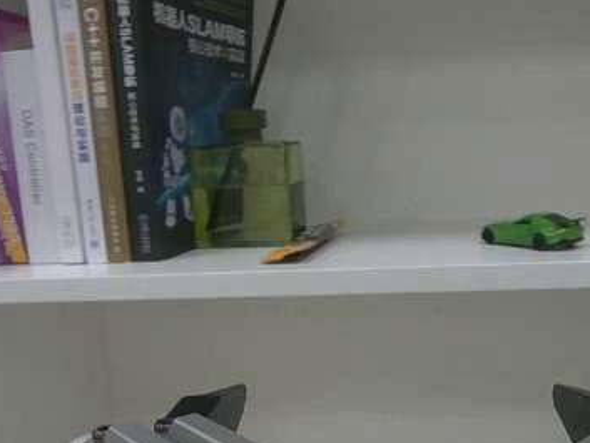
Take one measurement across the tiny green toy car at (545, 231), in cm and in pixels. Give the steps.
True size ≈ 7.8 cm
Edge pixels: (482, 231), (584, 231)
Size in pixels = 584 - 482 = 102 px
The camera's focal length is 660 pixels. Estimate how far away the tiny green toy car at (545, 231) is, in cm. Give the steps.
Depth = focal length · true size / size in pixels = 660 · 7.8 / 102 = 50.5 cm
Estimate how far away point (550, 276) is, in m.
0.429
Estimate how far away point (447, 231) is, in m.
0.594
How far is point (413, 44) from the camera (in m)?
0.646
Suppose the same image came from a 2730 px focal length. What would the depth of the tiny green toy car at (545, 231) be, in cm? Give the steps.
Depth = focal length · true size / size in pixels = 2730 · 7.8 / 102 = 208.8 cm
